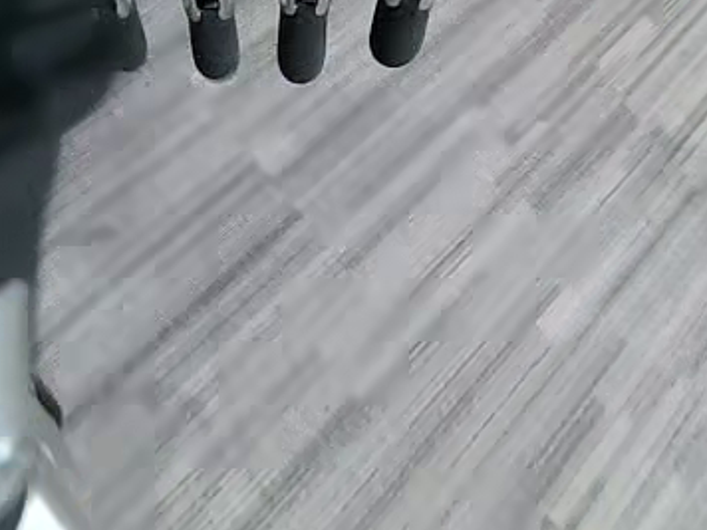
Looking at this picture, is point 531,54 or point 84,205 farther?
point 531,54

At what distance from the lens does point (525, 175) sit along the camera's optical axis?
0.766m

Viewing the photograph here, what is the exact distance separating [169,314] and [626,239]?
0.546 metres

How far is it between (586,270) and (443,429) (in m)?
0.255

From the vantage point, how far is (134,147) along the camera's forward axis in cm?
58.3

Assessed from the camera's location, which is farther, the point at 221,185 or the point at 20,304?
the point at 221,185

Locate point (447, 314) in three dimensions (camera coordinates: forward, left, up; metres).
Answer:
(0.694, -0.096, -0.051)

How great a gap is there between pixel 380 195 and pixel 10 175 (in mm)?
634

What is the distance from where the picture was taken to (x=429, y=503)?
0.685 meters

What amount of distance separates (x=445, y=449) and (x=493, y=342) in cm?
12.3

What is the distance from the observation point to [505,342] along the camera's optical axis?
72.3 centimetres

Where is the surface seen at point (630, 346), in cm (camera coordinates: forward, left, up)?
(78.7, -30.9, -8.9)

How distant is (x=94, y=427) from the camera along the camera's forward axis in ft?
1.810

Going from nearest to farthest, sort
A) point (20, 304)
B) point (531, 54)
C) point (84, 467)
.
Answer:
point (20, 304), point (84, 467), point (531, 54)

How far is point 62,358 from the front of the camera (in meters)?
0.546

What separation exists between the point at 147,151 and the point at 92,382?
0.739ft

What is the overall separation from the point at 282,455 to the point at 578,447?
331mm

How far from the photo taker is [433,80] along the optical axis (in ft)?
2.407

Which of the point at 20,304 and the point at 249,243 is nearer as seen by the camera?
the point at 20,304

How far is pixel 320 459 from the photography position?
0.639 m

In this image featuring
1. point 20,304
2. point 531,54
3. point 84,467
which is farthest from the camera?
point 531,54

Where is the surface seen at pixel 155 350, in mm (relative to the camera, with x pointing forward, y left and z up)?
(578, 187, -81)

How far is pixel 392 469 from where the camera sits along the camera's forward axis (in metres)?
0.675
